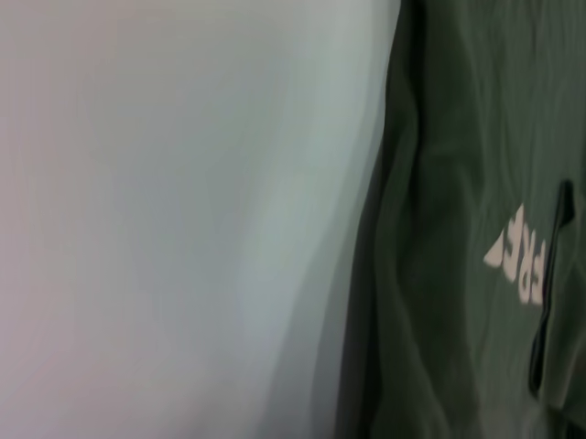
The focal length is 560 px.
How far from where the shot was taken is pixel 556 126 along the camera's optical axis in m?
0.41

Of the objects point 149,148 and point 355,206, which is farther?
point 355,206

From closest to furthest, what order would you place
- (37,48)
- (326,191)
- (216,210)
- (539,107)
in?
(37,48), (216,210), (326,191), (539,107)

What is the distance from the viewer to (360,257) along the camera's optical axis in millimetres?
183

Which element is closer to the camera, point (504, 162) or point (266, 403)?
point (266, 403)

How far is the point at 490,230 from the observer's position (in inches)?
11.29

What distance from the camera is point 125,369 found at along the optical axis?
107 mm

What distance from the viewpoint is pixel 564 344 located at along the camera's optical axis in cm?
41.3

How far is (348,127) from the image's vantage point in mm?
174

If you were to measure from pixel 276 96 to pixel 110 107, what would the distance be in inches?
2.02

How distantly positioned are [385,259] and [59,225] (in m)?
0.12

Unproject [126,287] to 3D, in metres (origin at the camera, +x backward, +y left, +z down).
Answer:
(-0.107, 0.030, 0.012)

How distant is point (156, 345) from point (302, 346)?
0.05 meters

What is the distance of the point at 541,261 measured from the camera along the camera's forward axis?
395 mm

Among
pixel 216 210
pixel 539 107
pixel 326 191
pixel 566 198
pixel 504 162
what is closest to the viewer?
pixel 216 210

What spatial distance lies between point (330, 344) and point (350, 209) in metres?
0.04

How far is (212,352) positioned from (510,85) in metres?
0.25

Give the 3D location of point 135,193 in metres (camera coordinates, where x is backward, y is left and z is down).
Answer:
(-0.107, 0.029, -0.006)

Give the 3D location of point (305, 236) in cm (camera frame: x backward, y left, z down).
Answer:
(-15.6, -0.5, 0.4)

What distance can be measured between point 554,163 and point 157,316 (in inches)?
14.85

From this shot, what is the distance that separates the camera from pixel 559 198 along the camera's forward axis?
0.43 m

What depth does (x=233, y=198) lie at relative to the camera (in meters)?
0.13

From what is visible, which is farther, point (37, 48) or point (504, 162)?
point (504, 162)
